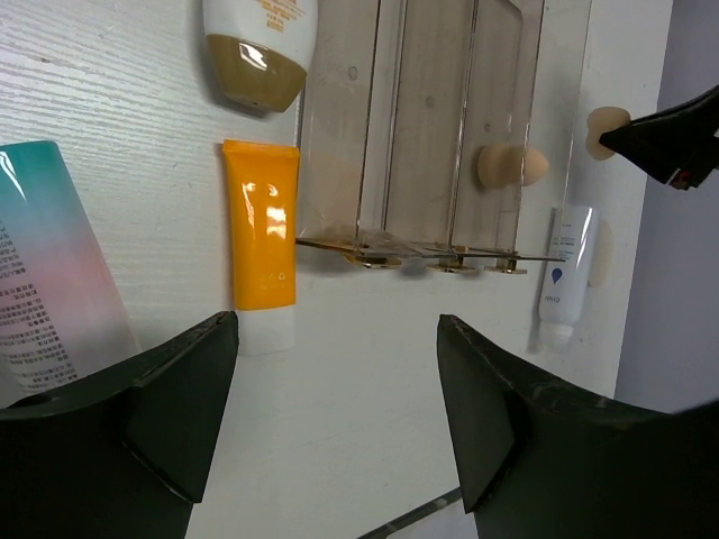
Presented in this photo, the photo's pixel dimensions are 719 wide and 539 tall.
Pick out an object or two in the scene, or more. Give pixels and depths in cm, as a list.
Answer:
- orange tube (261, 236): 23.7 cm
- box (416, 135): 32.9 cm
- held sponge (607, 126): 46.2 cm

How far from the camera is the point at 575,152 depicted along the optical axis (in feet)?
1.680

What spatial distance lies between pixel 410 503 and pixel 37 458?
38.8 cm

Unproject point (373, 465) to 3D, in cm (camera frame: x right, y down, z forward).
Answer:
(1.8, 15.1, 34.7)

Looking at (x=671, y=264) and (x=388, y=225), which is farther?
(x=671, y=264)

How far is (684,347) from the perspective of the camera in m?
0.694

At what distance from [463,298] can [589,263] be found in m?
0.178

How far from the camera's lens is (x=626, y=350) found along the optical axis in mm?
750

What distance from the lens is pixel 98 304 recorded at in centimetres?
16.7

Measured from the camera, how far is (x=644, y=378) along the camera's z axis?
732mm

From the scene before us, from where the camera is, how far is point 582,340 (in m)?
0.602

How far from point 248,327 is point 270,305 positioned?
16mm

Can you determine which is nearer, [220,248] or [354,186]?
[220,248]

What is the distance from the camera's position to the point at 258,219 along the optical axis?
236 millimetres

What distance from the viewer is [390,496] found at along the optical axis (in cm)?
36.6

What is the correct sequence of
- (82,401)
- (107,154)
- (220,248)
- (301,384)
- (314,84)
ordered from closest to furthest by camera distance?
(82,401) → (107,154) → (220,248) → (314,84) → (301,384)

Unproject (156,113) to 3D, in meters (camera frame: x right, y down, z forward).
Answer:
(-0.092, -0.076, 0.208)

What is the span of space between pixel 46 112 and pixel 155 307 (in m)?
0.097
